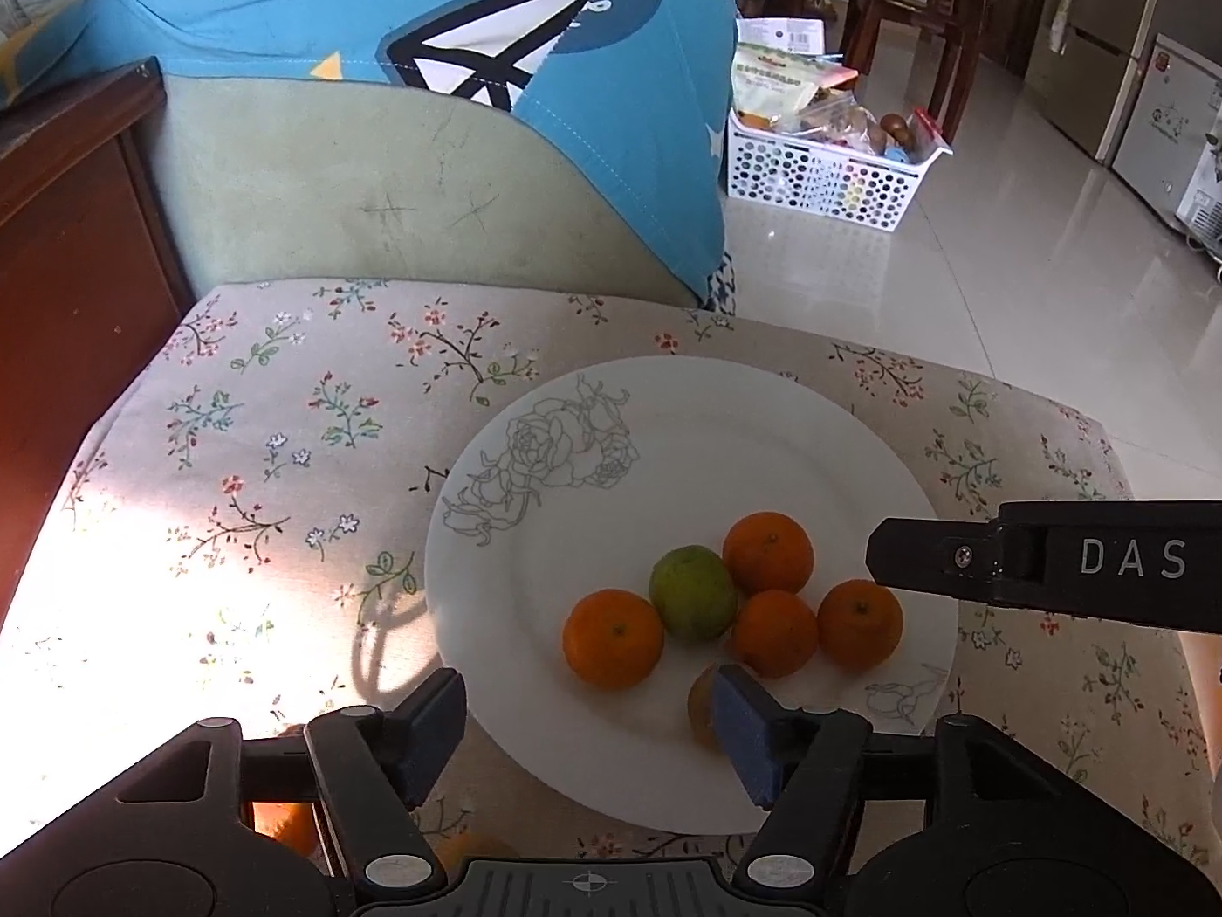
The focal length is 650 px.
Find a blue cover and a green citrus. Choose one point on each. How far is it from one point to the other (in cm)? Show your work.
Blue cover: at (434, 52), depth: about 23.2 cm
Green citrus: at (691, 594), depth: about 21.3 cm
Gap across the image: about 25.8 cm
Depth gap = 23.2 - 21.3 = 1.9 cm
Distance = sqrt(gap across the image^2 + depth gap^2) = sqrt(25.8^2 + 1.9^2) = 25.9 cm
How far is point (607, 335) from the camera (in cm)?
31.5
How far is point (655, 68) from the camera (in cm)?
23.3
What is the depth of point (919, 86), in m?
1.995
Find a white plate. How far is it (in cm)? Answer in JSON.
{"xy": [678, 445], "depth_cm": 27.9}
